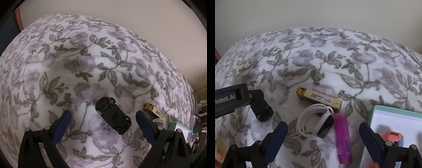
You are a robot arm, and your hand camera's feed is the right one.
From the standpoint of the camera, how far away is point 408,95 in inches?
6.28

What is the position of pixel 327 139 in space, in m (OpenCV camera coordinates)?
(0.013, 0.087, 0.141)

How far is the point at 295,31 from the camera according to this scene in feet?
1.20

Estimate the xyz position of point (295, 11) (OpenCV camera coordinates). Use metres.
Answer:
(-0.103, -0.318, 0.346)

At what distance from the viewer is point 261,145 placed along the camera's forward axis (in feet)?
0.20

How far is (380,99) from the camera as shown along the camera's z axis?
16.6cm

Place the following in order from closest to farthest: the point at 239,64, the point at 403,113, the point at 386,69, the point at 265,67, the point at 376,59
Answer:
the point at 403,113 < the point at 386,69 < the point at 376,59 < the point at 265,67 < the point at 239,64

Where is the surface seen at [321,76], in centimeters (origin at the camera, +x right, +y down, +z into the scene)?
(0.6, -1.6, 20.8)

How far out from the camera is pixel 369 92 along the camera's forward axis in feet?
0.58

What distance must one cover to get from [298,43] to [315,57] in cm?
9.8

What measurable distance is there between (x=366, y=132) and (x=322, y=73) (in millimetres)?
152

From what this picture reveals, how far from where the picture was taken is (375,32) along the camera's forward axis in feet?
1.03

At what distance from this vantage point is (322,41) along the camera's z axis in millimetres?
289

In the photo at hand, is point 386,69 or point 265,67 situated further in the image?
point 265,67

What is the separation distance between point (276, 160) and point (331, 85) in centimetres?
17.7

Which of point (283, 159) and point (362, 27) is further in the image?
point (362, 27)

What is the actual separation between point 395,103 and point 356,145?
117 mm

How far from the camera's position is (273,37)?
372 millimetres

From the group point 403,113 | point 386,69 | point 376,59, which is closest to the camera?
point 403,113

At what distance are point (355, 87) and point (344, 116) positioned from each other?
65 mm

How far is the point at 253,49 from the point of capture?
352mm

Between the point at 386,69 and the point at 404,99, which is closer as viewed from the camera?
the point at 404,99

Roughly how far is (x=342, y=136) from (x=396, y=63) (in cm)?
24.7
